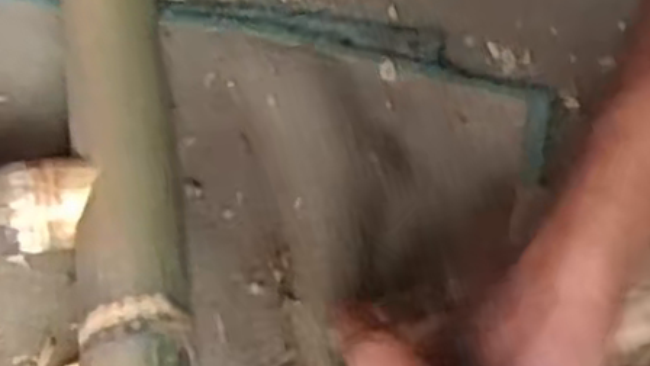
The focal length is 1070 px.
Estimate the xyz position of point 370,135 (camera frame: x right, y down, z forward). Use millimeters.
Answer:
(28, -29, 657)

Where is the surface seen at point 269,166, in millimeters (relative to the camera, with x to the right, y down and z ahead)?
(-34, -10, 645)

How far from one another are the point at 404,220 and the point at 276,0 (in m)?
0.206

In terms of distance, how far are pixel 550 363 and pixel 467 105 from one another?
1.083 feet

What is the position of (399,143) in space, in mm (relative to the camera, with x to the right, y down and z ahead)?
(45, -24, 658)

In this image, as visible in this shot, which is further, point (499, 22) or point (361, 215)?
point (499, 22)

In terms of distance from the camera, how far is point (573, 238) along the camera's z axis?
38.5cm

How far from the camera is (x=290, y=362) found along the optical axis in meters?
0.573

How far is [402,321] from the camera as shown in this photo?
0.517m

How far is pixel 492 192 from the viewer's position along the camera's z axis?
25.56 inches

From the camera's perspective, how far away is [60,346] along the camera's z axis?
567mm

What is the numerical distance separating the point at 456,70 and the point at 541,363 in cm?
36.2

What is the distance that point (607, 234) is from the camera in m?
0.383

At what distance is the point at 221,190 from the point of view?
2.083 ft

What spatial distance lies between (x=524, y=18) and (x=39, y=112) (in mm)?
335

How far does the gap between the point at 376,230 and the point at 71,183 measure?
0.572 ft

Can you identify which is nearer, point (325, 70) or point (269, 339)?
point (269, 339)

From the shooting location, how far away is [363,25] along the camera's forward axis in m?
0.735

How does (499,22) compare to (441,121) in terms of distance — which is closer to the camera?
(441,121)

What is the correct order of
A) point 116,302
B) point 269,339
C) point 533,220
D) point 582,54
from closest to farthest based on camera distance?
point 116,302
point 269,339
point 533,220
point 582,54

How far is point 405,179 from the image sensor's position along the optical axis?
0.642 metres

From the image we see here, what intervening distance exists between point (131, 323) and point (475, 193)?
9.29 inches

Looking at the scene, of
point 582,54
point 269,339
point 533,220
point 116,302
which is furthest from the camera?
point 582,54
